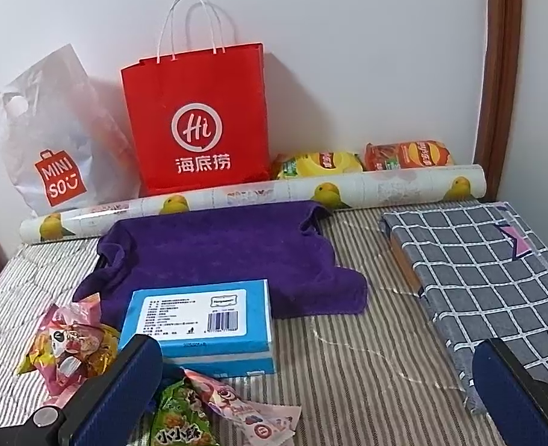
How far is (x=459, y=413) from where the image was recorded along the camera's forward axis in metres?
0.29

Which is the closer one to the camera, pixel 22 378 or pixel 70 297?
pixel 22 378

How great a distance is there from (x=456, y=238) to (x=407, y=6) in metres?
0.45

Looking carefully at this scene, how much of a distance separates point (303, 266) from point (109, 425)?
0.44 metres

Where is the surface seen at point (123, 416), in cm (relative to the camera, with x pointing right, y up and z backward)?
(-4.1, -5.0, -8.3)

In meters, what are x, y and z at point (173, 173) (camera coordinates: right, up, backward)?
(-0.179, 0.086, -0.636)

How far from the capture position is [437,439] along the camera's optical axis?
0.27 m

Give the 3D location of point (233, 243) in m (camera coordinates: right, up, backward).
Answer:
(-0.061, -0.031, -0.565)

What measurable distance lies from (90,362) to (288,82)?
57.5cm

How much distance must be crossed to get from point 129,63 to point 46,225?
0.34 meters

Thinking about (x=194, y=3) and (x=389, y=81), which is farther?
(x=389, y=81)

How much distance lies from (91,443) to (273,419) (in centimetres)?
27.2

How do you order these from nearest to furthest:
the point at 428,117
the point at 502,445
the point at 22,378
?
the point at 502,445 < the point at 22,378 < the point at 428,117

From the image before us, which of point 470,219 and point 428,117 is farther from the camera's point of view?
point 428,117

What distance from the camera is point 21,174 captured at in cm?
58.8

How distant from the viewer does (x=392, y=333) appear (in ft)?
1.29

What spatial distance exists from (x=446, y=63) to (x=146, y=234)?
659 millimetres

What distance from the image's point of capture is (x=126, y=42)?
60.9 cm

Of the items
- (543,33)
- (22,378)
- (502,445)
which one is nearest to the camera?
(502,445)

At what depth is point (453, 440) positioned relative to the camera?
10.59 inches

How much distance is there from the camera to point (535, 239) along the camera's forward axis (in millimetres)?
453

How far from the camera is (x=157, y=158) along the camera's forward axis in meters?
0.62

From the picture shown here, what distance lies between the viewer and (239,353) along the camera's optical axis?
34.2 centimetres
